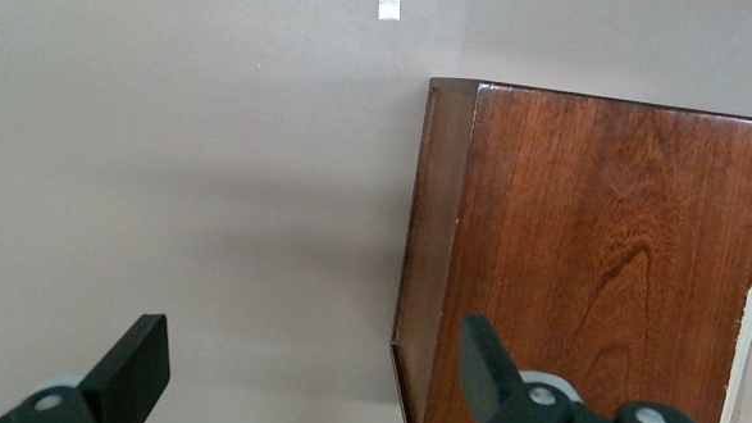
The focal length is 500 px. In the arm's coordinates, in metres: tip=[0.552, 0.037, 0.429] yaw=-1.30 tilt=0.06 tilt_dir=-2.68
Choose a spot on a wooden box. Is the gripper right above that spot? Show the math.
Wooden box: at (579, 219)
Where the gripper would land: (333, 136)
Error right in the image: about 0.201 m
Error up in the image: about -0.040 m
Image right, in the arm's axes = (cos(yaw), sin(yaw)) = (cos(-1.30), sin(-1.30)) = (0.267, -0.964)
Image up, in the arm's axes = (-sin(yaw), cos(yaw)) = (0.964, 0.267)
Move = error right * image right + error up * image up = 0.201 * (0.267, -0.964) + (-0.040) * (0.964, 0.267) = (0.015, -0.204) m
Goal = tip + move = (0.552, 0.037) + (0.015, -0.204) = (0.567, -0.167) m
Length of the move = sqrt(0.015^2 + (-0.204)^2) = 0.205 m
Lined up (within 0.02 m)? 0.205 >= 0.02, so no
